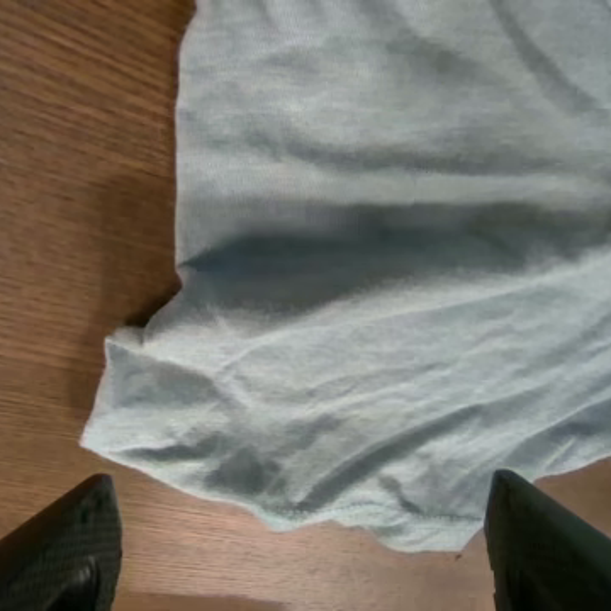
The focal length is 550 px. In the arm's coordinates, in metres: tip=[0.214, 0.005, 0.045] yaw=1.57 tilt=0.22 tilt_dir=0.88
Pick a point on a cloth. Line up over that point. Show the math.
Cloth: at (515, 187)
Going straight down, the gripper lands at: (272, 345)
Offset right in the image ≈ 0.062 m
Offset up in the image ≈ 0.031 m
Image right, in the arm's axes = (cos(yaw), sin(yaw)) = (cos(1.57), sin(1.57)) = (0.001, 1.000)
Image up, in the arm's axes = (-sin(yaw), cos(yaw)) = (-1.000, 0.001)
Move = offset right × image right + offset up × image up = 0.062 × (0.001, 1.000) + 0.031 × (-1.000, 0.001) = (-0.031, 0.062) m
Goal = tip + move = (0.214, 0.005) + (-0.031, 0.062) = (0.183, 0.067) m
Length of the move = √((-0.031)² + 0.062²) = 0.069 m
Lined up already (within 0.02 m)? 0.069 ≥ 0.02, so no
